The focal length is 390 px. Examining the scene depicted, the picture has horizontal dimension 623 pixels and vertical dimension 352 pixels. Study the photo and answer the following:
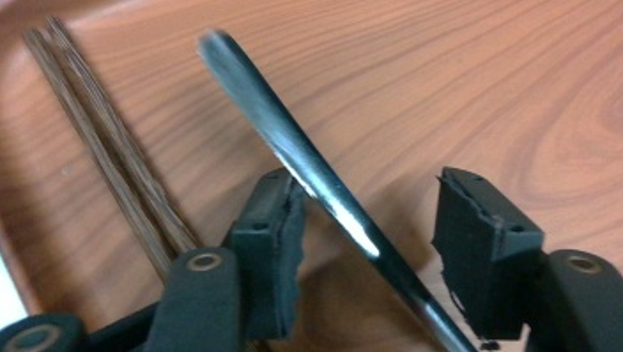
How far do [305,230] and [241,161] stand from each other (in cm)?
2.8

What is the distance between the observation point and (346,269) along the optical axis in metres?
0.108

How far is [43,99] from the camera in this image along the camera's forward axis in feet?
0.384

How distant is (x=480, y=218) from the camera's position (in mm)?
74

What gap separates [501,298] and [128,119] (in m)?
0.109

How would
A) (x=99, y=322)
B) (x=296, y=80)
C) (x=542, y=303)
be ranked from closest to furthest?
(x=542, y=303) → (x=99, y=322) → (x=296, y=80)

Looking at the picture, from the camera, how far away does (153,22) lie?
0.414 ft

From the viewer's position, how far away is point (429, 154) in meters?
0.119

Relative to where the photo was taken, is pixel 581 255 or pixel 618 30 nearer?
pixel 581 255

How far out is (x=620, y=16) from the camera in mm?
138

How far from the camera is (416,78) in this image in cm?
12.6

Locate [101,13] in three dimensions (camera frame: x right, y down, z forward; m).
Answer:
(-0.065, -0.051, 0.125)

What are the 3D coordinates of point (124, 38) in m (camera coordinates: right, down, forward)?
(-0.058, -0.043, 0.124)

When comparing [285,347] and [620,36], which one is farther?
[620,36]

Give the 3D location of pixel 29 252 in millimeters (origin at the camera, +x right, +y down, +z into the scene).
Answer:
(-71, 19, 100)

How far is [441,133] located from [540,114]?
3.6 centimetres

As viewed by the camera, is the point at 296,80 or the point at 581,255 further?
the point at 296,80

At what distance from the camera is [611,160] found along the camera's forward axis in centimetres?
12.2

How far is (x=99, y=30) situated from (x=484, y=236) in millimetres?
125

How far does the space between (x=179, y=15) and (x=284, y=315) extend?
0.102m

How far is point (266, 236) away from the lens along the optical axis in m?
0.069

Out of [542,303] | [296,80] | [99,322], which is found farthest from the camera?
[296,80]

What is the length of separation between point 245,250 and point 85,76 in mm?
84
